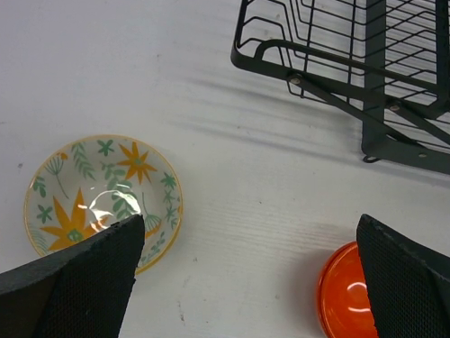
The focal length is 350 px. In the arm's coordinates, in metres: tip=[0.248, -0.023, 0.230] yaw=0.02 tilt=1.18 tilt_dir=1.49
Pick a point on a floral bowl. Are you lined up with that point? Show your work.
Floral bowl: pixel (103, 179)
Going straight down, the gripper lands at: (203, 273)
Gap right in the image: about -0.100 m
Gap up in the image: about 0.081 m
Image right, in the arm's axes = (cos(yaw), sin(yaw)) = (cos(0.02), sin(0.02)) = (1.000, 0.020)
Image up, in the arm's axes = (-sin(yaw), cos(yaw)) = (-0.020, 1.000)
Move = gap right * image right + gap up * image up = -0.100 * (1.000, 0.020) + 0.081 * (-0.020, 1.000) = (-0.102, 0.079) m
Goal = tip + move = (0.248, -0.023) + (-0.102, 0.079) = (0.146, 0.056) m
Distance to move = sqrt((-0.102)^2 + 0.079^2) = 0.129 m
Lined up (within 0.02 m)? 0.129 >= 0.02, so no
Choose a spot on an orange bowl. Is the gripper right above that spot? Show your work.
Orange bowl: pixel (343, 304)
Going straight down, the gripper lands at: (203, 273)
Gap right in the image: about 0.133 m
Gap up in the image: about -0.030 m
Image right, in the arm's axes = (cos(yaw), sin(yaw)) = (cos(0.02), sin(0.02)) = (1.000, 0.020)
Image up, in the arm's axes = (-sin(yaw), cos(yaw)) = (-0.020, 1.000)
Move = gap right * image right + gap up * image up = 0.133 * (1.000, 0.020) + (-0.030) * (-0.020, 1.000) = (0.134, -0.027) m
Goal = tip + move = (0.248, -0.023) + (0.134, -0.027) = (0.382, -0.050) m
Distance to move = sqrt(0.134^2 + (-0.027)^2) = 0.137 m
Lined up (within 0.02 m)? 0.137 >= 0.02, so no
